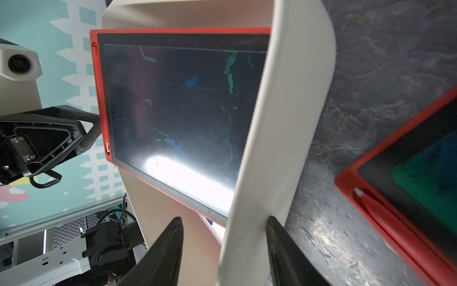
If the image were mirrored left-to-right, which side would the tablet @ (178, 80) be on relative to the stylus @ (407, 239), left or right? Right
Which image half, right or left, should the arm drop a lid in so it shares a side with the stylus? Right
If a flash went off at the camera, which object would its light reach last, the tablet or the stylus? The tablet
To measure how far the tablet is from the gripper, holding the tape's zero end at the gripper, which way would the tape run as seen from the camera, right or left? Left
